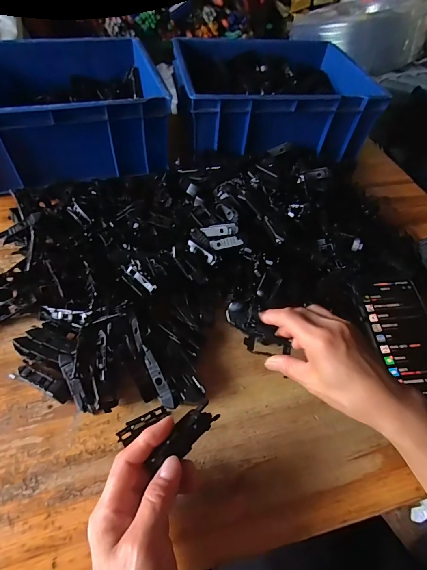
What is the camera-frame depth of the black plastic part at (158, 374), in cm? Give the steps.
Edge pixels: (144, 345), (169, 409)
Actual size parallel to the image plane ≈ 6.8 cm
Size in pixels = √((169 - 144)² + (409 - 345)²) = 69 px
Focal length ≈ 320 px
Depth = focal length · actual size / size in pixels = 320 · 6.8 / 69 = 31.5 cm
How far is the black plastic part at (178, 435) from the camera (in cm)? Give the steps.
Edge pixels: (208, 401), (147, 471)
Actual size parallel to the image plane ≈ 7.4 cm
Size in pixels = √((208 - 147)² + (471 - 401)²) = 93 px
Depth = focal length · actual size / size in pixels = 320 · 7.4 / 93 = 25.5 cm
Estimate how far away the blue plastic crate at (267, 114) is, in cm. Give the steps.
Edge pixels: (176, 89), (389, 101)
Actual size parallel to the image plane ≈ 40.6 cm
Size in pixels = √((389 - 176)² + (101 - 89)²) = 213 px
Depth = focal length · actual size / size in pixels = 320 · 40.6 / 213 = 61.0 cm
